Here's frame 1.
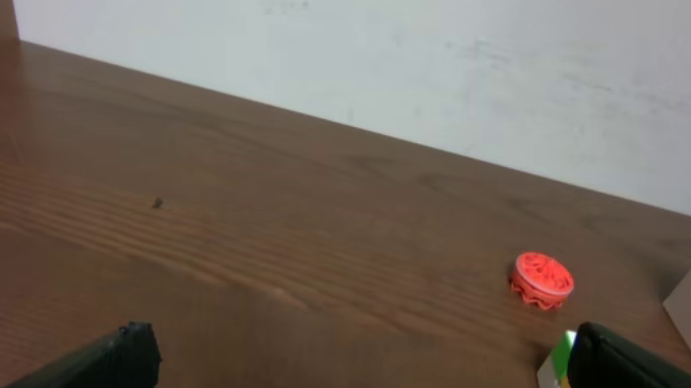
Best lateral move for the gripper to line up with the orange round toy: right.
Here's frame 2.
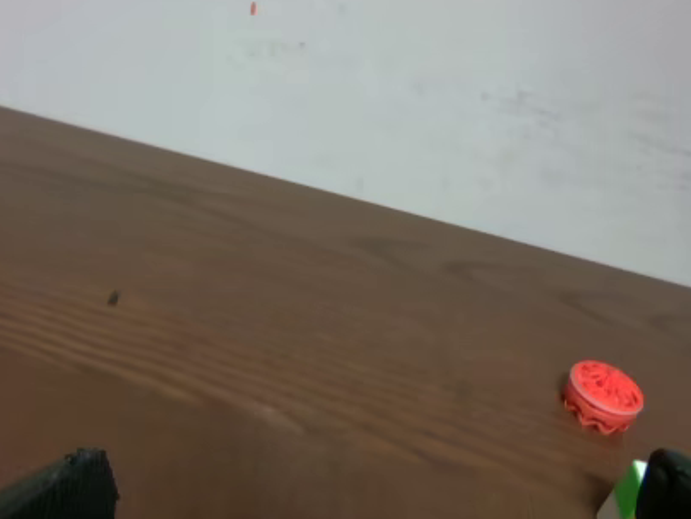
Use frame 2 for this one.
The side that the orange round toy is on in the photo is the right.
